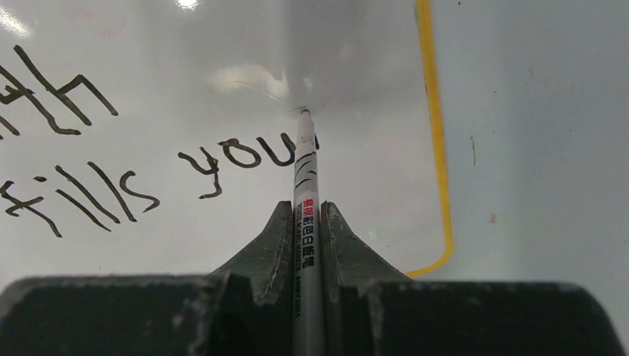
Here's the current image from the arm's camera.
the camera and the marker seen at (x=304, y=165) more than 10 cm apart?
(A) Yes
(B) No
=> (A) Yes
Estimate how far from the lens point (x=385, y=249) is.
(A) 26.6 cm
(B) 14.1 cm
=> (A) 26.6 cm
Quick one: depth of point (x=181, y=110)?
(A) 2.9 cm
(B) 5.4 cm
(C) 9.9 cm
(D) 18.3 cm
=> (D) 18.3 cm
Let me know the depth of point (x=336, y=82).
(A) 77.2 cm
(B) 37.4 cm
(C) 18.1 cm
=> (C) 18.1 cm
